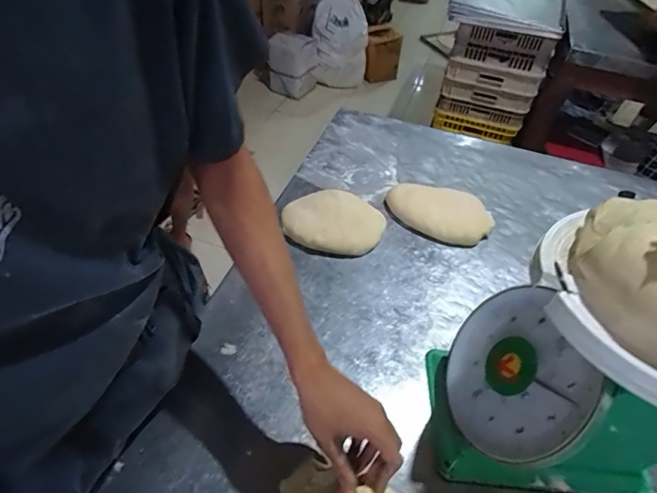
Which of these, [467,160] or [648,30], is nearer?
[467,160]

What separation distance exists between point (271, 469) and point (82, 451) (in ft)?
0.679

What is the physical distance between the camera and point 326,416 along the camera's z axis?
1.343ft

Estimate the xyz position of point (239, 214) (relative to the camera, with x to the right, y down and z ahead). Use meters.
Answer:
(-0.094, -0.034, 0.434)

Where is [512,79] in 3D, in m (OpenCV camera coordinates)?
(0.748, -0.679, 1.667)

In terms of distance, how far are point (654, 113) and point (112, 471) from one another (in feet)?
8.458

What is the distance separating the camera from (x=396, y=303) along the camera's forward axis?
669mm

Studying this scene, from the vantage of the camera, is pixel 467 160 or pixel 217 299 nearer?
pixel 217 299

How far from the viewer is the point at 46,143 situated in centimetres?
23.1

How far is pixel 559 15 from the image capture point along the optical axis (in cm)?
145.5

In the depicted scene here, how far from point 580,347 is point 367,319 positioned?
0.350m

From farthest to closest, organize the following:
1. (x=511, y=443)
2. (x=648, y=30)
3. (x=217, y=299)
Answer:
(x=648, y=30) → (x=217, y=299) → (x=511, y=443)

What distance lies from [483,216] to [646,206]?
0.416 metres

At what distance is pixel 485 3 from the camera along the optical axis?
155.6 cm

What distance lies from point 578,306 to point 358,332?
0.341 metres

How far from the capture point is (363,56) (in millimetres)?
2402

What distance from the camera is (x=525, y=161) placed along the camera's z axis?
0.938m

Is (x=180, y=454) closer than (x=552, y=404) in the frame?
No

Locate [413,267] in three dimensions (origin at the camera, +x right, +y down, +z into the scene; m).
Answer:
(0.151, 0.037, 0.719)

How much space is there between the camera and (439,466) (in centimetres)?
50.1

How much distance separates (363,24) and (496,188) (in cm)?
185.6

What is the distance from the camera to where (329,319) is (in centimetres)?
64.7

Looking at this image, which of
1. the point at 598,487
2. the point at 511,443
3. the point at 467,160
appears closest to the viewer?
the point at 511,443
